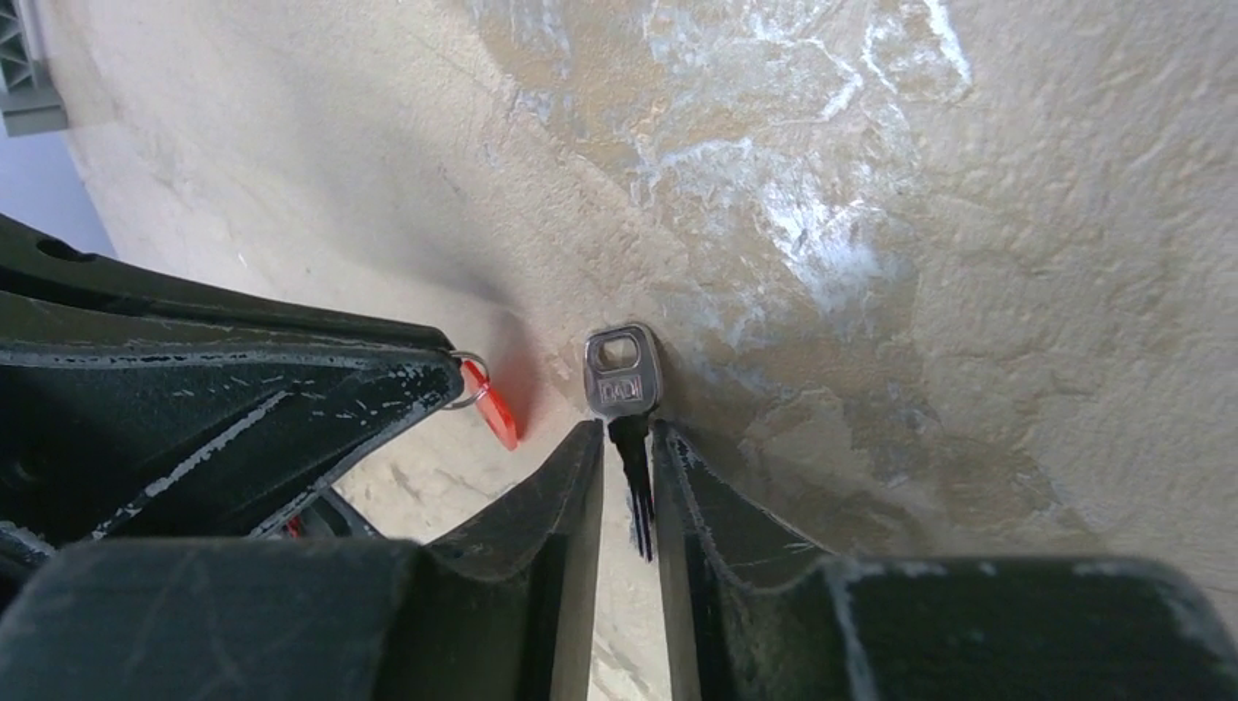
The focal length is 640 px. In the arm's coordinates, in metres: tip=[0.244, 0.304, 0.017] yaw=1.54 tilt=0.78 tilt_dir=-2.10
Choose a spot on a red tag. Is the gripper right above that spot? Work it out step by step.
Red tag: at (492, 408)
Going straight down, the gripper lands at: (656, 448)
Gap right in the picture ~ -0.059 m
Gap up in the picture ~ -0.010 m, after correcting for the viewing angle (in raw pixels, the point is above the landing spot)
Picture right, in the arm's axes = (cos(yaw), sin(yaw)) = (cos(1.54), sin(1.54)) = (0.031, 1.000)
Picture up, in the arm's axes = (-sin(yaw), cos(yaw)) = (-1.000, 0.031)
Move = gap right * picture right + gap up * picture up = -0.059 * (0.031, 1.000) + (-0.010) * (-1.000, 0.031) = (0.008, -0.059) m
Goal = tip + move = (0.244, 0.304) + (0.008, -0.059) = (0.252, 0.245) m
Distance to move = sqrt(0.008**2 + (-0.059)**2) = 0.060 m
Lined up (within 0.02 m)? 0.060 >= 0.02, so no
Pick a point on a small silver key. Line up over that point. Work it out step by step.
Small silver key: at (621, 351)
Going straight down, the gripper lands at: (656, 448)
Gap right in the picture ~ -0.008 m
Gap up in the picture ~ 0.026 m
Picture right, in the arm's axes = (cos(yaw), sin(yaw)) = (cos(1.54), sin(1.54)) = (0.031, 1.000)
Picture up, in the arm's axes = (-sin(yaw), cos(yaw)) = (-1.000, 0.031)
Move = gap right * picture right + gap up * picture up = -0.008 * (0.031, 1.000) + 0.026 * (-1.000, 0.031) = (-0.026, -0.007) m
Goal = tip + move = (0.244, 0.304) + (-0.026, -0.007) = (0.218, 0.297) m
Distance to move = sqrt((-0.026)**2 + (-0.007)**2) = 0.027 m
Lined up before moving (within 0.02 m)? 0.027 >= 0.02, so no
